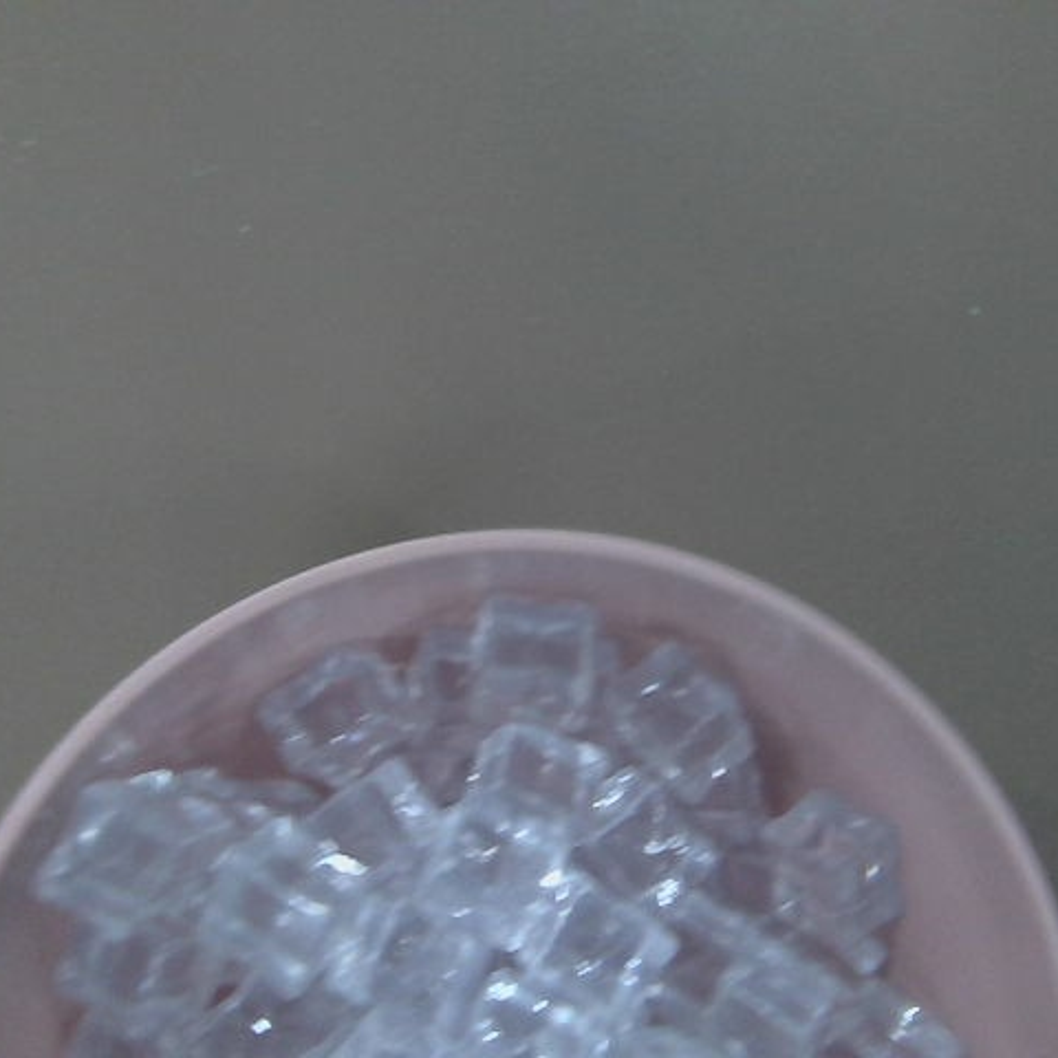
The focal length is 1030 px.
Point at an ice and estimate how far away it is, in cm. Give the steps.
Position in the image: (342, 715)
Edge pixels: (282, 756), (395, 680)
Span in the image = √((395 − 282)² + (756 − 680)²) = 136 px
Physical span ≈ 2.9 cm
Distance = focal length × physical span / span in the image = 1030 × 2.9 / 136 = 22.0 cm
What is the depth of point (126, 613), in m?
0.263
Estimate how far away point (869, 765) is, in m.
0.215
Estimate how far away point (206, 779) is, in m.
0.215
